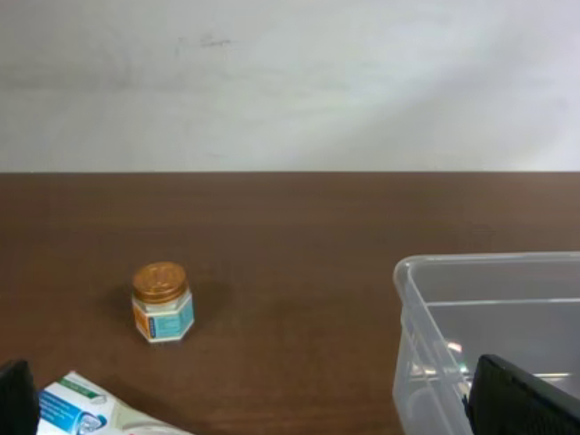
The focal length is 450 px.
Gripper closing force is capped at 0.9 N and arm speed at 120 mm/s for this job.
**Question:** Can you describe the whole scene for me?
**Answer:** A dark brown table stands in front of a plain pale wall with a few faint marks. A small hexagonal jar with a gold-orange lid sits on the left, with a white, blue and green package partly in view below it. A clear plastic bin is on the right, and dark gripper fingers poke in at both lower corners.

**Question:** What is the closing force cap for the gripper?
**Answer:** 0.9 N

**Question:** I'm wondering how far point x=506, y=120 is from the small gold-lidded jar located at x=163, y=302. (in cm) Digits only.
**Answer:** 52.4

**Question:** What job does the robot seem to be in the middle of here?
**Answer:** It seems to be getting ready to pick up items from the table, perhaps to put them in the clear bin.

**Question:** Point x=89, y=327 is how far from the camera? (in cm) Digits only.
**Answer:** 34.8

**Question:** Distance of the small gold-lidded jar located at x=163, y=302 from the lens? (in cm) Digits only.
**Answer:** 31.8

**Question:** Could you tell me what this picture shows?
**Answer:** It shows a small jar, a partly visible white, blue and green package and a clear plastic bin on a dark brown table, with dark gripper parts at the lower edges.

